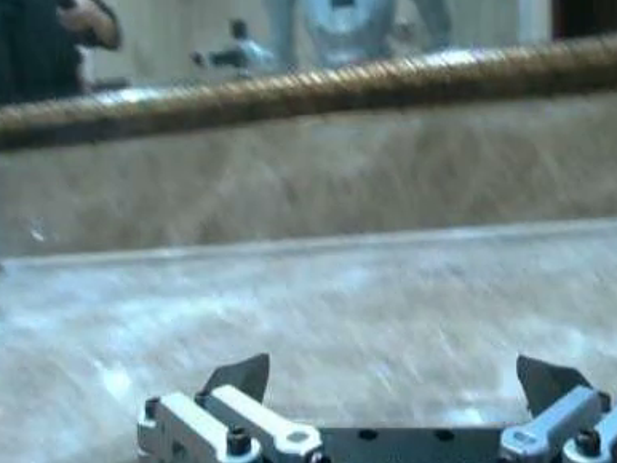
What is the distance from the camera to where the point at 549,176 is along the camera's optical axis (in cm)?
64.2

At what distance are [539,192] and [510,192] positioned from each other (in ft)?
0.120

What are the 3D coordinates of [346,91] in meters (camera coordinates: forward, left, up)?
(0.695, -0.052, 0.141)

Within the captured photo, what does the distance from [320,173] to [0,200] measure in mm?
514

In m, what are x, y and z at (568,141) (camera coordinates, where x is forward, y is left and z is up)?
(0.631, -0.333, 0.087)

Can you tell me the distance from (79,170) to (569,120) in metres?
0.704

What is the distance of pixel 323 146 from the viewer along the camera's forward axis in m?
0.719

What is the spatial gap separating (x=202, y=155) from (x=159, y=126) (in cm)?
7.2

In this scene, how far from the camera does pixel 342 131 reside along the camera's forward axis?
0.710 meters

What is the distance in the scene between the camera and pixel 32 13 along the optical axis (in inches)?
68.32

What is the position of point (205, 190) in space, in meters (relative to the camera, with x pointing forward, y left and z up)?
(0.773, 0.146, 0.045)

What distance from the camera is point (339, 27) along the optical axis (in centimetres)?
141.3

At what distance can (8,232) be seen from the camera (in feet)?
2.851

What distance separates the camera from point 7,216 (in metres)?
0.866

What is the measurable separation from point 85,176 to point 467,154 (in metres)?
0.564

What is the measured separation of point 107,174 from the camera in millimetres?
811

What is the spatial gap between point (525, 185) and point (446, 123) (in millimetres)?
119

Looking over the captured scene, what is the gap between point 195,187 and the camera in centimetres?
77.6
